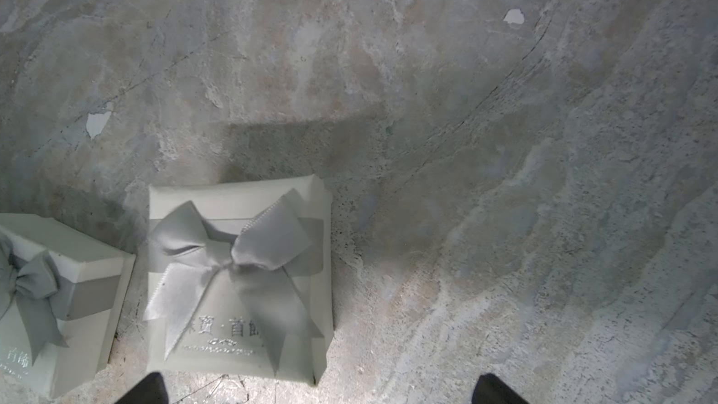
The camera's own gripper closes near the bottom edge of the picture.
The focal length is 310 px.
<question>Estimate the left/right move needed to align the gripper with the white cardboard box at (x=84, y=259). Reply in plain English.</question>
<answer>12.4 cm left, approximately.</answer>
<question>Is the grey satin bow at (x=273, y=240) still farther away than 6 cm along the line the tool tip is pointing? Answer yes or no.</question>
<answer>no</answer>
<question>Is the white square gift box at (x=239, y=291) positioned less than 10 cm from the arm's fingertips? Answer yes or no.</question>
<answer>yes</answer>
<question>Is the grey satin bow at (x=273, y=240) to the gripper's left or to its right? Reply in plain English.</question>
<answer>Easy: left.</answer>
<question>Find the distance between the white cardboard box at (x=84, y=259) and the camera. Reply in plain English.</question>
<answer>Somewhere near 16.4 cm.</answer>
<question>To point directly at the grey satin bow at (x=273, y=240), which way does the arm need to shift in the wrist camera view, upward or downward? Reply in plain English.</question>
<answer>It's up.</answer>
